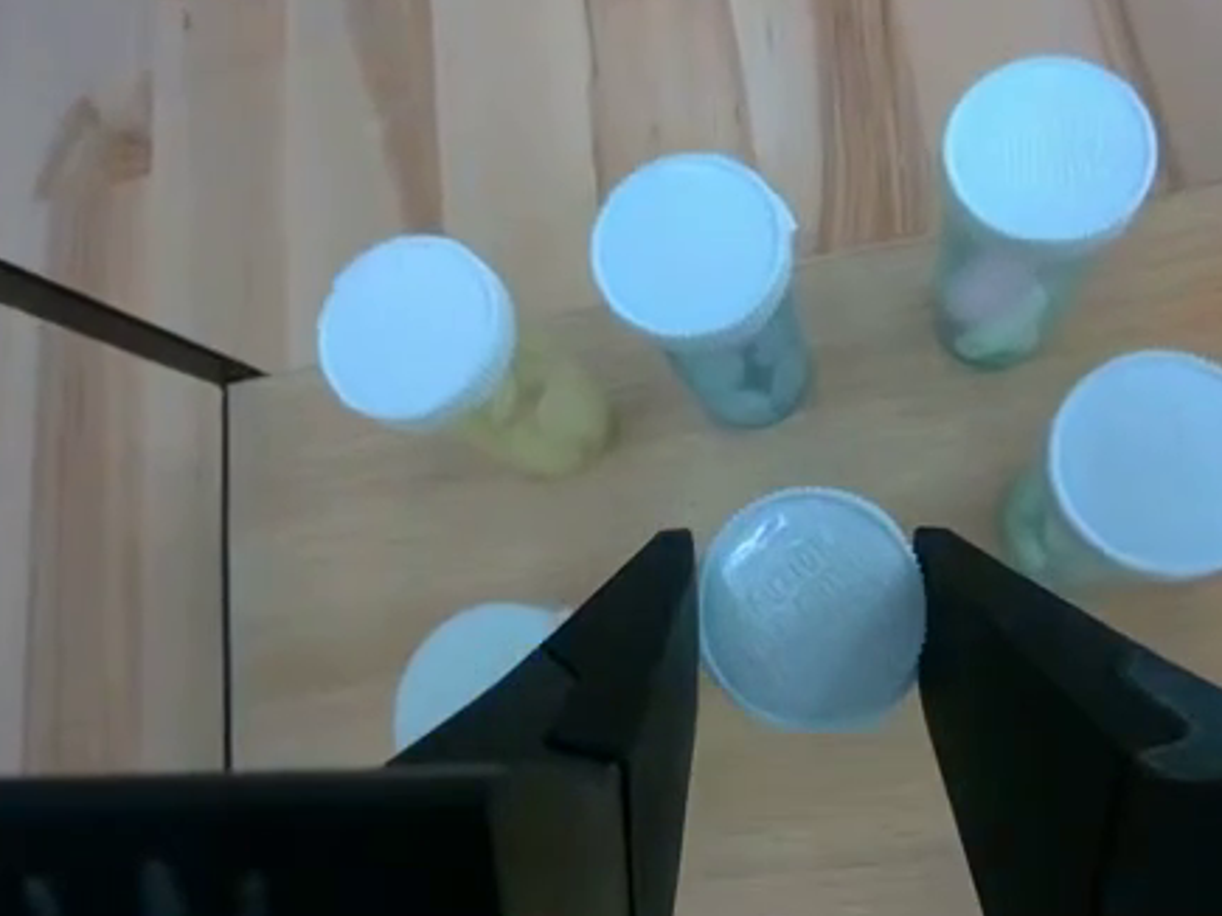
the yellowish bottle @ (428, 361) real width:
2 centimeters
